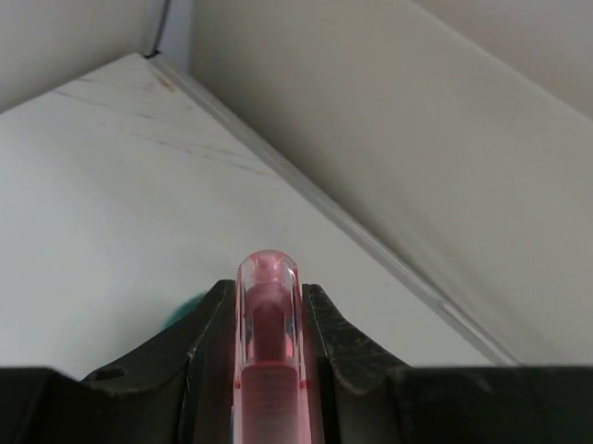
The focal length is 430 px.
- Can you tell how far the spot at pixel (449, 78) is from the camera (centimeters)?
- 43.2 centimetres
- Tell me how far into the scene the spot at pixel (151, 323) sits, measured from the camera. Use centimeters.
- 39.3 centimetres
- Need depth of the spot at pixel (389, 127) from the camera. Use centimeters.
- 50.7 centimetres
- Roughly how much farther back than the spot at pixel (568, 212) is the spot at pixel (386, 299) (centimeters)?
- 10.7 centimetres
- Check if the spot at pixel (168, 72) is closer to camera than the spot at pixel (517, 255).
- no
